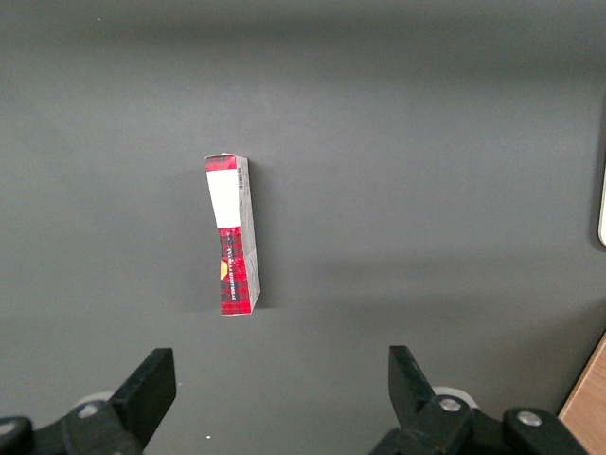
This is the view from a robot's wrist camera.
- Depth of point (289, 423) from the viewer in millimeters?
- Roughly 597 millimetres.
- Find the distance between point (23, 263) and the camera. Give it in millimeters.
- 543 millimetres or so.
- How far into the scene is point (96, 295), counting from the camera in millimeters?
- Its depth is about 553 millimetres.
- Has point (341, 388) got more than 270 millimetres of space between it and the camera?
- Yep
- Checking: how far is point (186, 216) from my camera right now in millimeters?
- About 532 millimetres from the camera.
